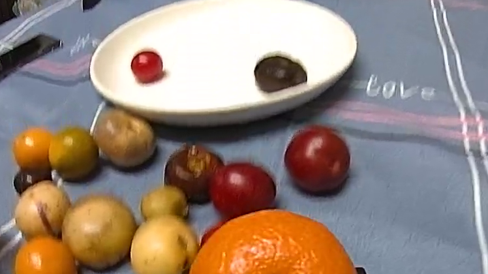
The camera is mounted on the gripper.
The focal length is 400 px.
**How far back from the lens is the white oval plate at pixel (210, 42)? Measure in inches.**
16 in

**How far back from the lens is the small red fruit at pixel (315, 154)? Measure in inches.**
9 in

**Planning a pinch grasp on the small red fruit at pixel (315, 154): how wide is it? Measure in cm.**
4 cm

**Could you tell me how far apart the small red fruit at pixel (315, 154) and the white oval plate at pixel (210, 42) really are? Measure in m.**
0.24 m

